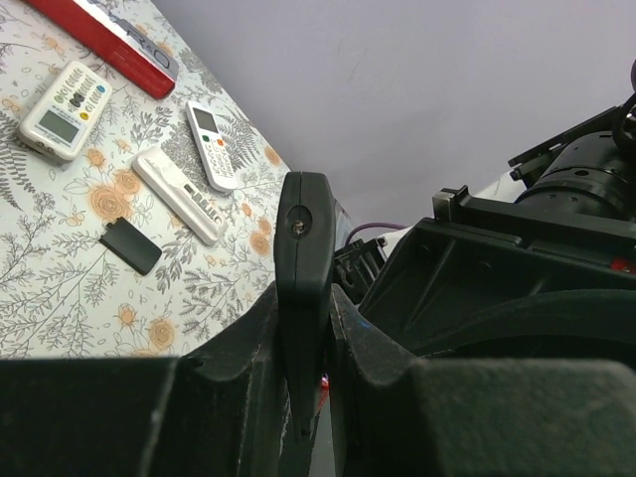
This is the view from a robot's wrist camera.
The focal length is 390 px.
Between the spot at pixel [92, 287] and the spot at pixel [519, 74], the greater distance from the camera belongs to the spot at pixel [519, 74].
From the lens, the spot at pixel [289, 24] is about 64.9 centimeters away.
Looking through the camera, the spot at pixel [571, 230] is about 15.0 centimeters away.
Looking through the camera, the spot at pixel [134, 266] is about 38.4 centimeters away.
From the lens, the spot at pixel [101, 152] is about 41.5 centimeters away.
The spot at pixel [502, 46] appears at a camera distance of 61.0 centimeters.
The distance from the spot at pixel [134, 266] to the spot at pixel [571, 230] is 36.3 centimeters.
